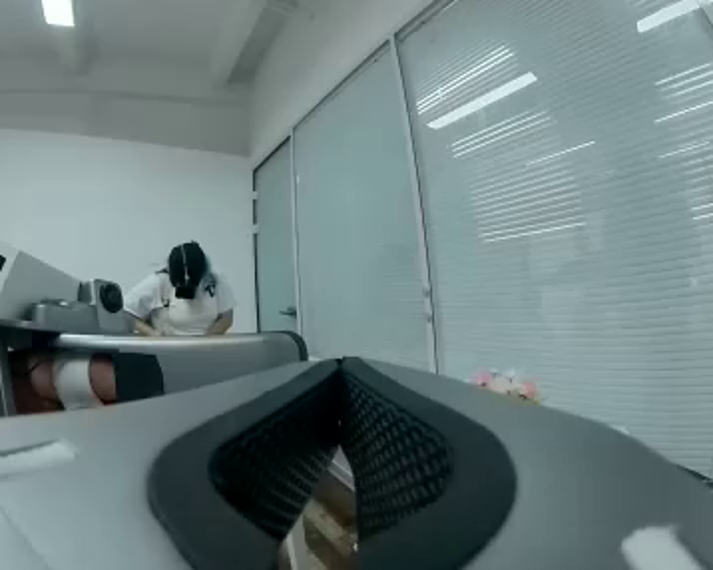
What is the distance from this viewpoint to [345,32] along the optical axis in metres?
1.45

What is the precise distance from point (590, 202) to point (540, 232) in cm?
17.8

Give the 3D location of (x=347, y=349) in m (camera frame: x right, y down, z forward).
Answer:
(-0.050, 0.371, 1.740)

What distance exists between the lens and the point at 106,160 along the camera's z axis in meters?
2.19

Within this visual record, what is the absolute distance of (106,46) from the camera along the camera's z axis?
1844mm

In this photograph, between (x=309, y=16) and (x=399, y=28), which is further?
(x=309, y=16)

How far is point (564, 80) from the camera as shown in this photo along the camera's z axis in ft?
2.25

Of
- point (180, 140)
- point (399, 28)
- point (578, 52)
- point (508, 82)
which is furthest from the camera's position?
point (180, 140)

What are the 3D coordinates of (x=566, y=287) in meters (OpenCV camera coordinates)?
(0.636, 0.033, 0.824)

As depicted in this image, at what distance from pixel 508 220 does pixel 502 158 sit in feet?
0.71

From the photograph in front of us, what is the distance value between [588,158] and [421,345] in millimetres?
936

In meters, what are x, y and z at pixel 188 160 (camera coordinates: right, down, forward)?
(-1.701, -1.186, 2.584)

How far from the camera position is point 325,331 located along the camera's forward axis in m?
1.91

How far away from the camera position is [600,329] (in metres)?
0.76

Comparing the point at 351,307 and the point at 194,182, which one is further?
the point at 194,182

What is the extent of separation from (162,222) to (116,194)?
52.4 centimetres

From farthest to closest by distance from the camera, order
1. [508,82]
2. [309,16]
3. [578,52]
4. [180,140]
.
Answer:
[180,140], [309,16], [508,82], [578,52]

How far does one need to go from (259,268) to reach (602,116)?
2.78 meters

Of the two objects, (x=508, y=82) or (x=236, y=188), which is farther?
(x=236, y=188)

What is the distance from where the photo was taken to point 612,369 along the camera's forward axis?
0.73 m

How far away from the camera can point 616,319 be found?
2.352 ft

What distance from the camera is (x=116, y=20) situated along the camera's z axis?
1600mm

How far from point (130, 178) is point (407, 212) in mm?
2672
